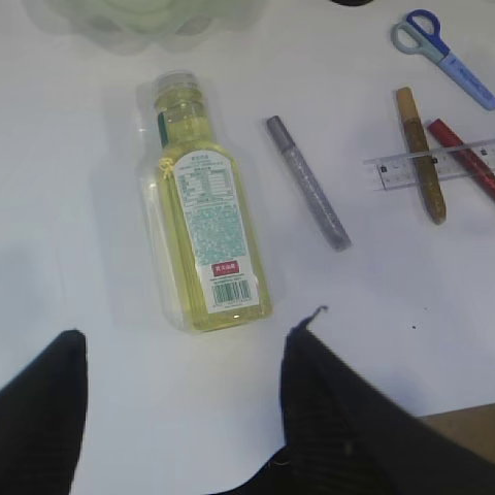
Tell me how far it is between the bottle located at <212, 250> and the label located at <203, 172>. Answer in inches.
approx. 2.3 in

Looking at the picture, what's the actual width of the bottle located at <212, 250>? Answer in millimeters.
approx. 61 mm

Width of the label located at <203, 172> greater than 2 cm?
yes

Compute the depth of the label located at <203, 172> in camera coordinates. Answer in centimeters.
approx. 36.7 cm

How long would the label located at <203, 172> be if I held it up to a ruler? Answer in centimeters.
approx. 11.6 cm

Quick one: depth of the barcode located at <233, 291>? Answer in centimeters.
approx. 34.5 cm

